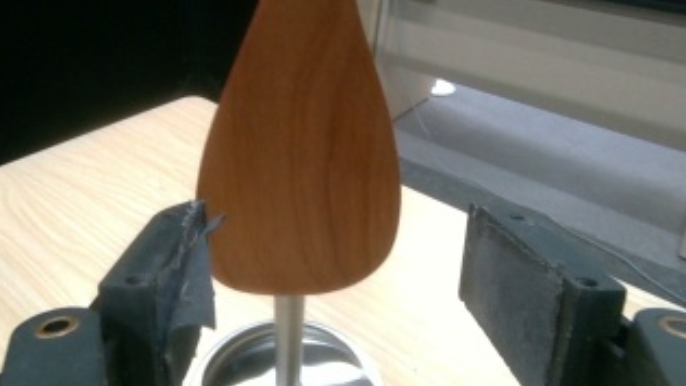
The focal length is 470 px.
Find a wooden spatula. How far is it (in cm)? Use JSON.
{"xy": [298, 178], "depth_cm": 16.7}
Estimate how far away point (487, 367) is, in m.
0.383
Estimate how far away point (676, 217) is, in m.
1.910
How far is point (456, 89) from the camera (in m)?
2.793
